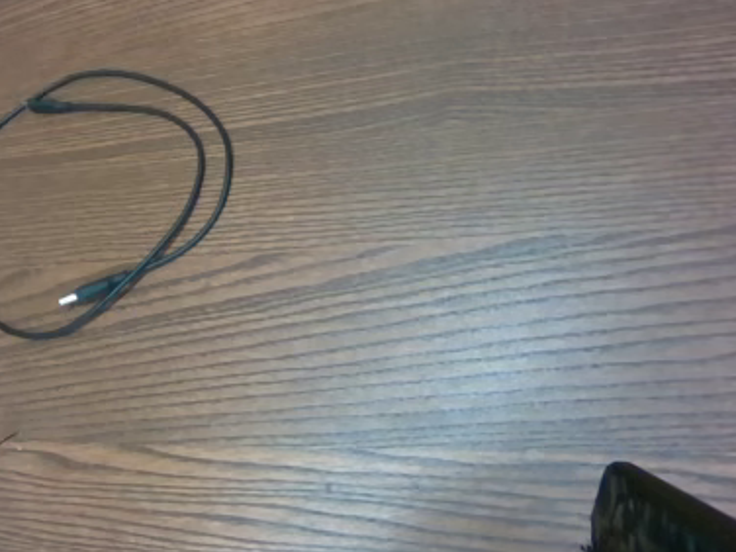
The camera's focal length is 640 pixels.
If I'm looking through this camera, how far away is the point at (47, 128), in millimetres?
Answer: about 459 millimetres
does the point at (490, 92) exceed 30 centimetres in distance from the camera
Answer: yep
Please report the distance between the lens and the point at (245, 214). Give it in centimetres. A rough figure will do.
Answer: about 41 centimetres
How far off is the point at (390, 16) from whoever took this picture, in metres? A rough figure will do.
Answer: about 0.44 metres
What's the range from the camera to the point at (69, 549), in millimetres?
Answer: about 370 millimetres
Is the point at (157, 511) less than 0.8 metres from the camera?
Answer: yep
